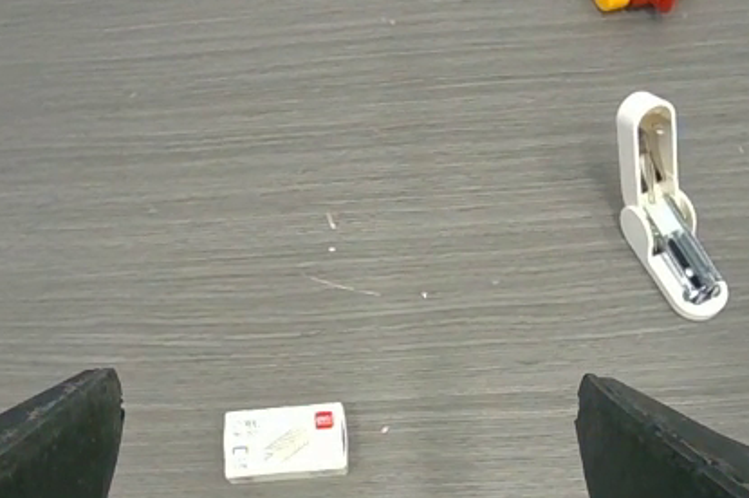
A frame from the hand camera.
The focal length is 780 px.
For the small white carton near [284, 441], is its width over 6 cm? No.
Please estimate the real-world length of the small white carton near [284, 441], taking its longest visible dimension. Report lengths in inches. It's about 2.2 in long.
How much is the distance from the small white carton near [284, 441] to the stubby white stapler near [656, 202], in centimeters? 21.4 cm
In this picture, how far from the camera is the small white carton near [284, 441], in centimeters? 35.5 cm from the camera.
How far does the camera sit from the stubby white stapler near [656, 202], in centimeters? Roughly 38.3 cm from the viewpoint.
